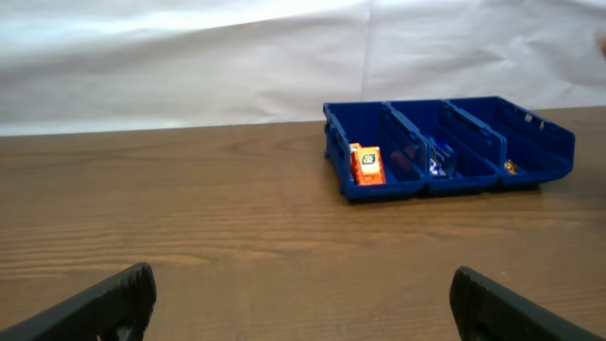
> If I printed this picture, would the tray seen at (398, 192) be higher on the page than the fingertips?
yes
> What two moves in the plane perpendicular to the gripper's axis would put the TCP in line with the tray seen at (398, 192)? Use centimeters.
right 11.0 cm, down 12.1 cm
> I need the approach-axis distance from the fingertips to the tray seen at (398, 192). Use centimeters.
roughly 26.9 cm
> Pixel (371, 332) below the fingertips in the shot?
yes
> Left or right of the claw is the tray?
right
